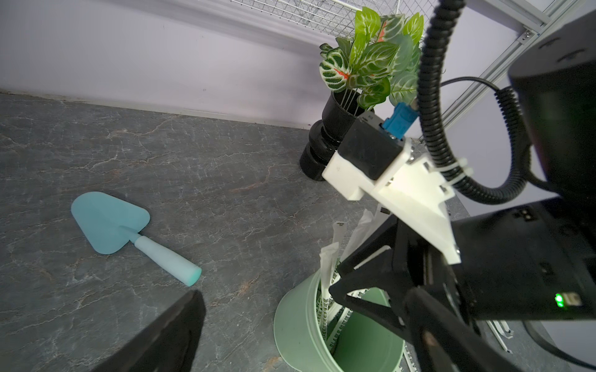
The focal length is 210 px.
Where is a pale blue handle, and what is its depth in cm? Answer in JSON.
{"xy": [172, 262], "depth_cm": 28.8}
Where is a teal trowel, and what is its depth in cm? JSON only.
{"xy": [110, 221], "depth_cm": 30.9}
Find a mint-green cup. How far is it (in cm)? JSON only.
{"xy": [369, 349], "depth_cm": 23.7}
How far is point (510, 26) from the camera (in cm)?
53.4
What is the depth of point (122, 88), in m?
0.432
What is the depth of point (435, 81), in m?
0.094
